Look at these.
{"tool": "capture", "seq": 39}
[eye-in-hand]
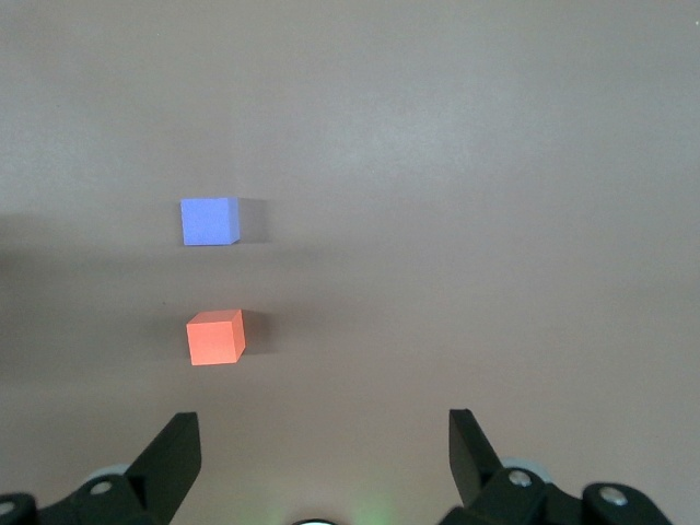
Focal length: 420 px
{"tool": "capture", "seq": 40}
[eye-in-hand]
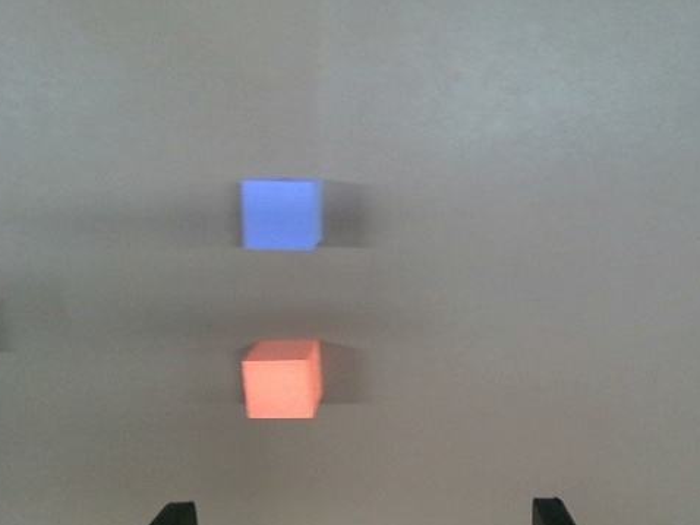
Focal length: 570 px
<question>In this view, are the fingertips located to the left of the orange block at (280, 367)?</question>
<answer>no</answer>
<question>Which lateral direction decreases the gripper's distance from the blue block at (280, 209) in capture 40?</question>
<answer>left</answer>
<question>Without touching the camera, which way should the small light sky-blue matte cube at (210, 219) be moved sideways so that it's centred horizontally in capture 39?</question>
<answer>right</answer>
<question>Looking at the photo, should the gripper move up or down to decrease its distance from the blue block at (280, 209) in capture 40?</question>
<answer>up</answer>
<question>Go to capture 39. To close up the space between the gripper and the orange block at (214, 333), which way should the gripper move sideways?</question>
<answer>left</answer>
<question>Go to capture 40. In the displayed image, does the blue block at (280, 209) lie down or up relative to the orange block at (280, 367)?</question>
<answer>up</answer>
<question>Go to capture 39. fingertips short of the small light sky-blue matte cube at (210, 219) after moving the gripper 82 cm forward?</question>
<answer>no</answer>
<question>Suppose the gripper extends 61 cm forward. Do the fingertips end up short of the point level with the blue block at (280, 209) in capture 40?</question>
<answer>no</answer>
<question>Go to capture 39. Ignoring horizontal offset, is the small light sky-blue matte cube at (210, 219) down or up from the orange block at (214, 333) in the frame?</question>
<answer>up</answer>
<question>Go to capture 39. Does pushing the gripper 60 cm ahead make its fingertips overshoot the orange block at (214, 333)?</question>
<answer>yes</answer>
